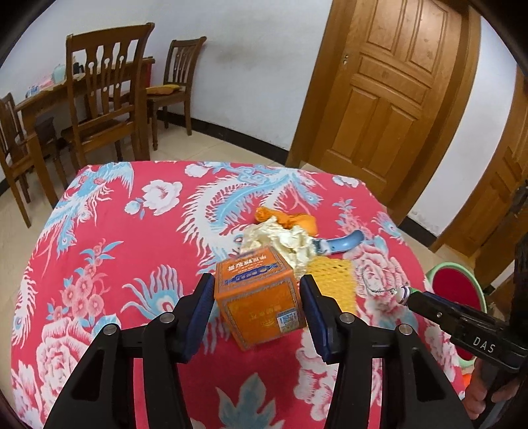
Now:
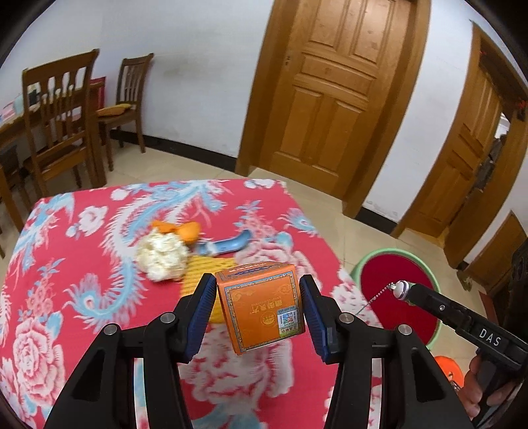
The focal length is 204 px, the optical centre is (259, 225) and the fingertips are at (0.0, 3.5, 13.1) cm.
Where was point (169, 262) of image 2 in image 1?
[298, 262]
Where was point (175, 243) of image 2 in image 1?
[306, 239]
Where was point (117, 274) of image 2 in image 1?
[208, 270]
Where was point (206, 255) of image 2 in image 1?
[321, 254]
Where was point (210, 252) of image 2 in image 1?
[325, 251]
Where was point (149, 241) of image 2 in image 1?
[267, 233]
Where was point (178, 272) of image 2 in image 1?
[301, 273]
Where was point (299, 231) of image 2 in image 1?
[390, 236]
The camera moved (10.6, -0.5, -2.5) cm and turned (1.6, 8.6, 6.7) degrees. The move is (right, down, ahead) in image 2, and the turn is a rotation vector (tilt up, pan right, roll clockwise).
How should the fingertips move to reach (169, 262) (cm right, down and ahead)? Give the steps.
Same point in image 1: (298, 262)
Lens distortion: too large to triangulate
Depth ~ 20.0 cm
Right of the camera ~ -9.6 cm
Down from the camera ~ 3.9 cm
Offset = (right, down, depth) - fingertips = (-9.6, 3.9, 20.0) - (0.0, 3.5, 13.1) = (-9.6, 0.4, 6.9) cm
Would the fingertips close on that exact spot? no
